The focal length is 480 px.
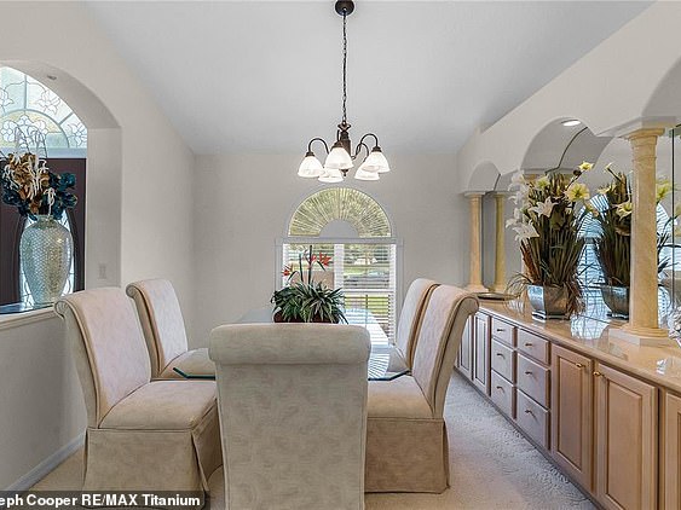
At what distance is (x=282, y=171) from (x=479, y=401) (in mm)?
3168

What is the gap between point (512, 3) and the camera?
124 inches

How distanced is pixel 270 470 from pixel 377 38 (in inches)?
117

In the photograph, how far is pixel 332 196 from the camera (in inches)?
214

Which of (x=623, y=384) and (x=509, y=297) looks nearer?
(x=623, y=384)

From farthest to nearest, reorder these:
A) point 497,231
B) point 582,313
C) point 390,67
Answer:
point 497,231, point 390,67, point 582,313

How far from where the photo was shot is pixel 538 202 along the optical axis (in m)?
3.19

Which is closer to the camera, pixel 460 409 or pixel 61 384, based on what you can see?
pixel 61 384

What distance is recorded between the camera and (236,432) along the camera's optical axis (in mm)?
1979

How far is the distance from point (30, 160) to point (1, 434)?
1.48 m

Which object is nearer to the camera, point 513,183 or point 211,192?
point 513,183

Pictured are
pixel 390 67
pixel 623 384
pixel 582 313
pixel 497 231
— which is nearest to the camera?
pixel 623 384

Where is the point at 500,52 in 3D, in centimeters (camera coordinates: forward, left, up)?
(362, -121, 154)

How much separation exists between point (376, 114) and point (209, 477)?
11.2 feet

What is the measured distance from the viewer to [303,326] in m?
1.83

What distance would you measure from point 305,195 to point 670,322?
3.78 m

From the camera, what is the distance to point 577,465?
7.94ft

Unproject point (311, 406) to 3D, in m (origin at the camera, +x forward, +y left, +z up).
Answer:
(1.95, 0.12, -0.62)

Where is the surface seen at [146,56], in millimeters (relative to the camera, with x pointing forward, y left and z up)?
(3604, 1473, 1514)

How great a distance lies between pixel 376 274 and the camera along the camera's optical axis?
548 centimetres

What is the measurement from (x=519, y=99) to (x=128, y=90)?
3291 millimetres

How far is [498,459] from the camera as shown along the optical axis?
2961 millimetres

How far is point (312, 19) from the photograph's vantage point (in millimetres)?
3336
